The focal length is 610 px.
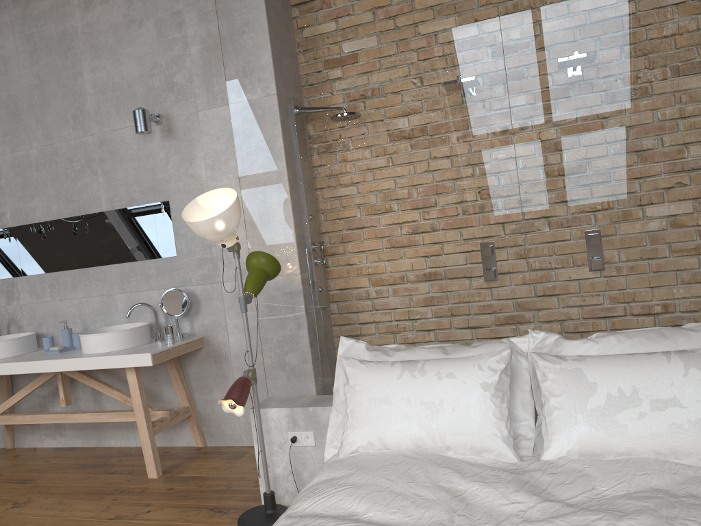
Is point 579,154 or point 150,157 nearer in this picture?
point 579,154

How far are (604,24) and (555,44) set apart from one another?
206 mm

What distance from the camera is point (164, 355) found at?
3.68 m

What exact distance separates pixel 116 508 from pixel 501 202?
8.43ft

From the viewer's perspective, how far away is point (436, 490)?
2.01 meters

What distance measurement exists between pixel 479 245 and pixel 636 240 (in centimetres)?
66

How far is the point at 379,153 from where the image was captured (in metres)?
2.94

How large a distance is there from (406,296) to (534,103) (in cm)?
106

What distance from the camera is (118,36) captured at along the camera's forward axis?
13.5 feet

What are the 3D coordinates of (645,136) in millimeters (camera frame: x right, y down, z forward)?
(1246, -533, 2561)

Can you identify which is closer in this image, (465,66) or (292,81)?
(465,66)

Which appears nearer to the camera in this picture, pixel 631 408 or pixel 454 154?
pixel 631 408

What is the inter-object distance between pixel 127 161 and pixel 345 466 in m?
2.82

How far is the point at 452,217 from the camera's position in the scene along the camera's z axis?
2.85 metres

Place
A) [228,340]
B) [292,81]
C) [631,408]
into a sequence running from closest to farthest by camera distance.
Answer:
1. [631,408]
2. [292,81]
3. [228,340]

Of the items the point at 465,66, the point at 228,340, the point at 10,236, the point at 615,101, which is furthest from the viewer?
the point at 10,236

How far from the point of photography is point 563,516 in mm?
1767

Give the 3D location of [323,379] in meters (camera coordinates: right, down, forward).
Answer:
(-0.14, 0.60, 3.13)

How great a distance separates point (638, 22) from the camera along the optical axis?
254cm

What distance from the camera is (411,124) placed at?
113 inches

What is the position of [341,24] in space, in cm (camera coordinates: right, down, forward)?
(-4, -116, 296)

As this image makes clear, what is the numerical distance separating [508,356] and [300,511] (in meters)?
0.97

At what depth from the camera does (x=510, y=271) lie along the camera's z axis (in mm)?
2786
